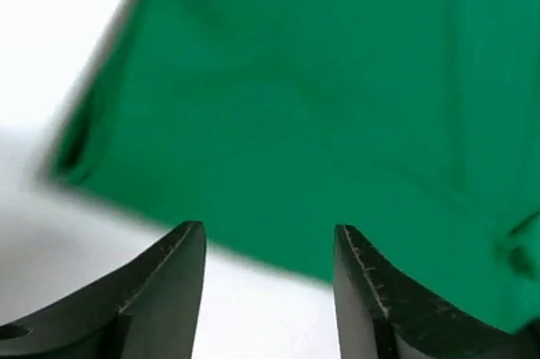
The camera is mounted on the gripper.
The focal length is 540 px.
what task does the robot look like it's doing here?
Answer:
Probably handling or folding cloth
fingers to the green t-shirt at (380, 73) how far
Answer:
17.7 cm
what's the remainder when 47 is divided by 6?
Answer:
5
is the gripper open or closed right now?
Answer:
The gripper is open, with a clear gap between its two fingers.
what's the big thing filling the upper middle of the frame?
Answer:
It's a piece of green fabric, maybe a garment, lying on a white surface.
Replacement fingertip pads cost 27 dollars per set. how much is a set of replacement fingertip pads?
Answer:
A set costs 27 dollars.
